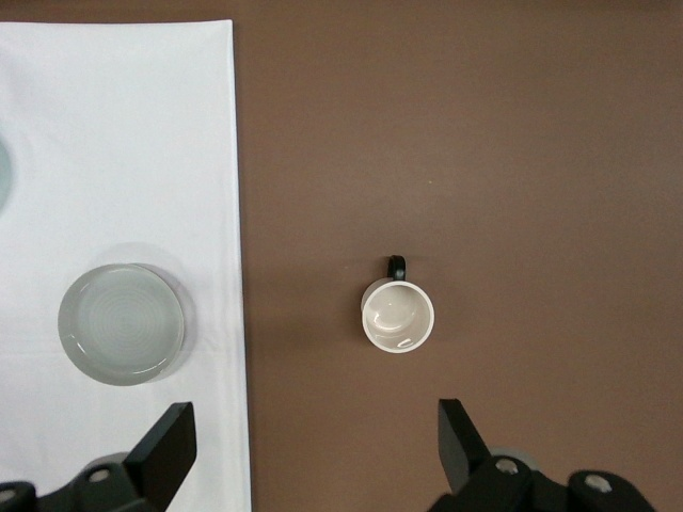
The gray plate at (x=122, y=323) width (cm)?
18.5
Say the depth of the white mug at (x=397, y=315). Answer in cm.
61.7
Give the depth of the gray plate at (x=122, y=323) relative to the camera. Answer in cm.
61.8
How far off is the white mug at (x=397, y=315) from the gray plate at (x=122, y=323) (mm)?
414
